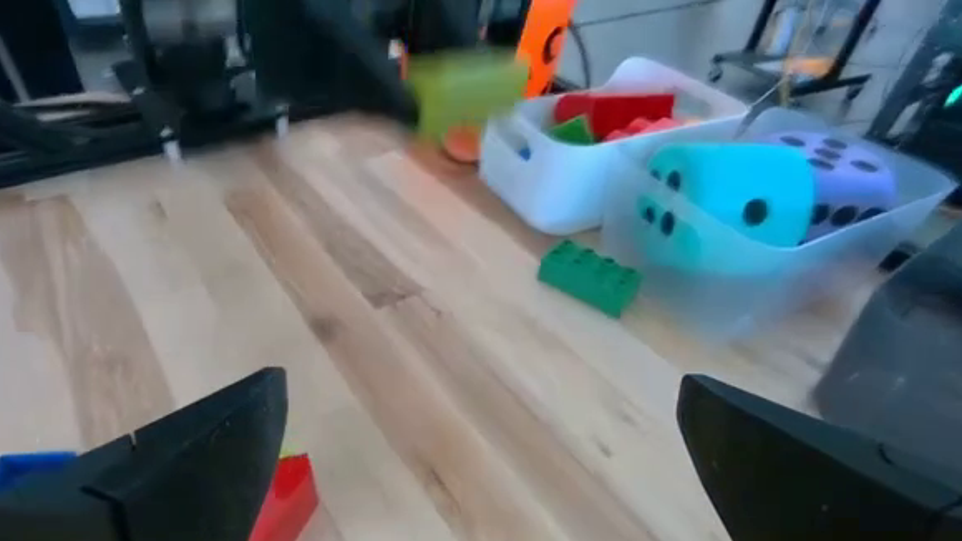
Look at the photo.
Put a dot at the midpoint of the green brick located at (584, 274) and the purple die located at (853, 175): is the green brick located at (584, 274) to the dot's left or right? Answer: left
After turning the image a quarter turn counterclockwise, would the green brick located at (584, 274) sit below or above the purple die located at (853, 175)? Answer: below
